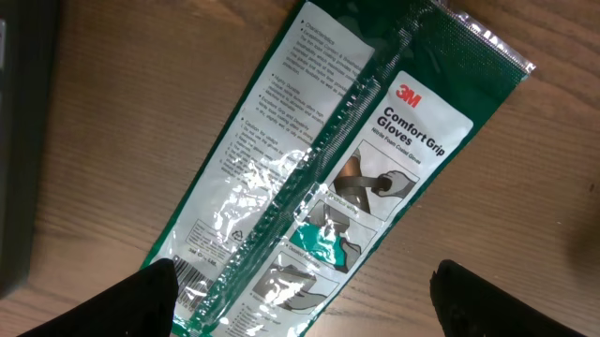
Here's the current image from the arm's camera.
**Question:** In the image, is the barcode up or down from the package?
**Answer:** down

**Question:** Imagine someone sliding the package over to the barcode. Right or left, in the image?
**Answer:** left

